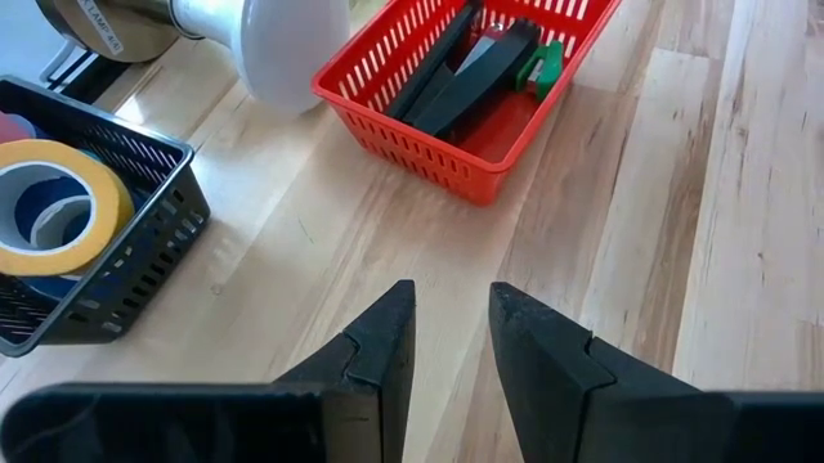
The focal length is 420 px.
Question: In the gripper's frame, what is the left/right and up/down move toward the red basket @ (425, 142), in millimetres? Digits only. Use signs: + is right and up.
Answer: [-6, 28]

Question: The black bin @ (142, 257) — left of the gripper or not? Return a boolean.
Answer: true

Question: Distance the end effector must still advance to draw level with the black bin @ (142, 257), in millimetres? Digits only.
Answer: 93

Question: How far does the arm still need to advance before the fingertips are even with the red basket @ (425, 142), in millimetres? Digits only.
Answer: 114

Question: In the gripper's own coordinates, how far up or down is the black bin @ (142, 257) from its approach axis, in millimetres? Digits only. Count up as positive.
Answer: -26

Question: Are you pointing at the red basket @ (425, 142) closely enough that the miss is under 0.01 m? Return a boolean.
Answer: false

